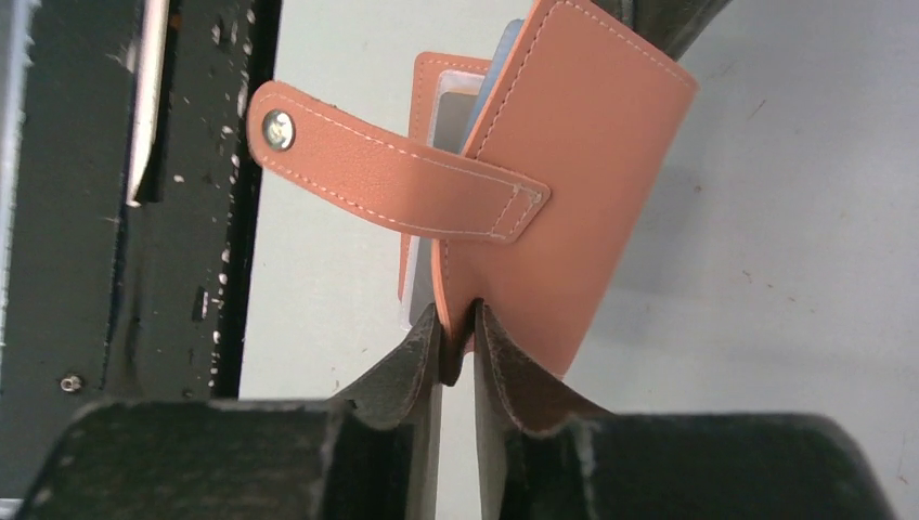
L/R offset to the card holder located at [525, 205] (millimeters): right 18
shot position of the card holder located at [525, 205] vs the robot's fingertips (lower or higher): higher
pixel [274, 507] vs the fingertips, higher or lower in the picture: lower
